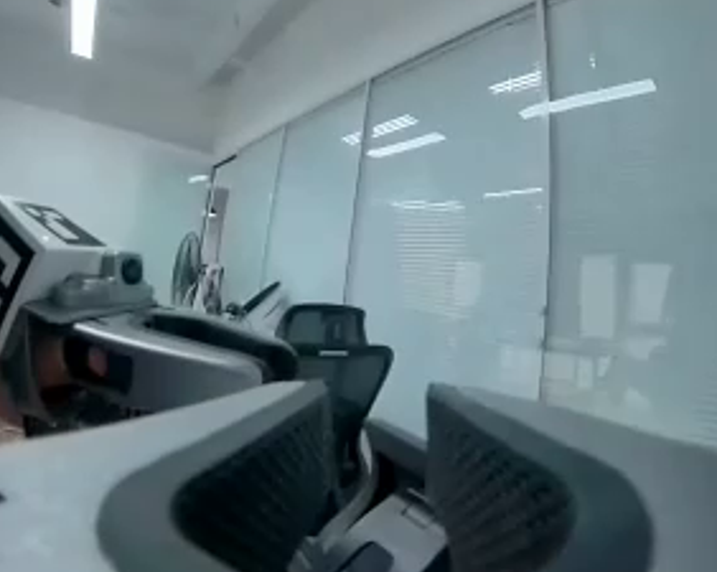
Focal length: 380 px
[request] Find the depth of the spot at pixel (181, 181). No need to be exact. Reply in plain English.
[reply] Roughly 3.9 m from the viewpoint.
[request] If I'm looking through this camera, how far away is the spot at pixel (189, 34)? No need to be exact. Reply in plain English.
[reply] That's 3.1 m.
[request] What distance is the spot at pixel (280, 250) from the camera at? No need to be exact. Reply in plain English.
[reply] It's 2.6 m away.
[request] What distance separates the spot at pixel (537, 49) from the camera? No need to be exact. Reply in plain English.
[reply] Approximately 1.1 m.
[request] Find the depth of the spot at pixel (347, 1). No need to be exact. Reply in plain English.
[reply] Maybe 2.2 m.
